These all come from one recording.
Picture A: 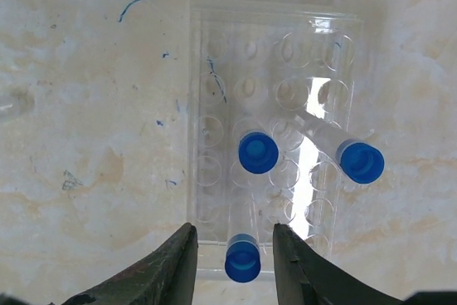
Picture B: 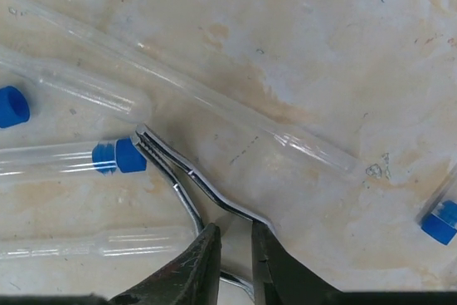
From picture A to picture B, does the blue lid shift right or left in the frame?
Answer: left
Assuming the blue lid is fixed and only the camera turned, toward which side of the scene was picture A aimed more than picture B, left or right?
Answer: left
